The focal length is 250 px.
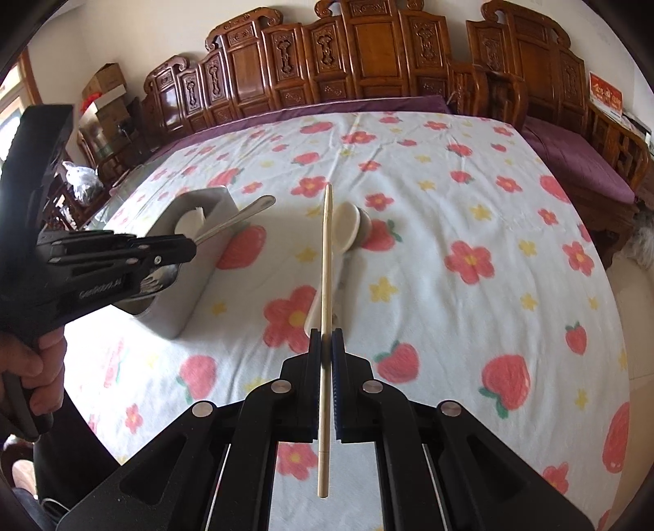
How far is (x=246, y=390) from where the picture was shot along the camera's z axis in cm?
19.4

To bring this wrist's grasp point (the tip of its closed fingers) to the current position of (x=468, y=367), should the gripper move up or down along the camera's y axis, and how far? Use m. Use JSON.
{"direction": "down", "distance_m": 0.036}

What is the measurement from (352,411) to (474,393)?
143mm

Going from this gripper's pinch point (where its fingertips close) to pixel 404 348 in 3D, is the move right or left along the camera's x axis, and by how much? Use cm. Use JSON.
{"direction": "right", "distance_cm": 6.2}

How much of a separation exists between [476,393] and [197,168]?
2.227 feet

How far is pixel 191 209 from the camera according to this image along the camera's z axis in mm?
353

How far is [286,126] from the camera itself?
0.561 m

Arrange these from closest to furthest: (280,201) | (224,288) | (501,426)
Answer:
(501,426), (224,288), (280,201)

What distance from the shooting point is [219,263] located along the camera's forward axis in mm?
296

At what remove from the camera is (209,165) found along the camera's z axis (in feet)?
1.692

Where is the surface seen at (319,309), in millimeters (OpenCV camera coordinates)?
(-5, 29, 219)

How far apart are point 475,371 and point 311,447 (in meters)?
0.140

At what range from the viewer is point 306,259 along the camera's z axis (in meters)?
0.269

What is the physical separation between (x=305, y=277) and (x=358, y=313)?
0.069 metres

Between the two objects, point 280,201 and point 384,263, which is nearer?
point 384,263

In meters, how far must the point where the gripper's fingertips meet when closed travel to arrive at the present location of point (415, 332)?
0.100

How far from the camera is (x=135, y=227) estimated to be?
0.436 meters

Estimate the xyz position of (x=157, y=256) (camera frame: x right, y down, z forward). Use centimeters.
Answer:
(-10.8, -1.3, 13.6)

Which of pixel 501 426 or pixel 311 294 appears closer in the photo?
pixel 501 426

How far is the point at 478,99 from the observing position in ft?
1.491

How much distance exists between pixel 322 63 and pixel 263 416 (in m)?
1.363

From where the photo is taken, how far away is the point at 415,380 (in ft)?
0.567

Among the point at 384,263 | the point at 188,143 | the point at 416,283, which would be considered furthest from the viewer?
the point at 188,143

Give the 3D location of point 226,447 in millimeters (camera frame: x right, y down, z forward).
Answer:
(-32, 55, 62)

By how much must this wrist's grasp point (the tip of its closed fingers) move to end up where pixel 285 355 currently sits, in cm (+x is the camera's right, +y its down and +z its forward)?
(-3.5, 3.2, 7.9)

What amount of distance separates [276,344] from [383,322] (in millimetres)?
95

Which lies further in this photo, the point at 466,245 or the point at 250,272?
the point at 250,272
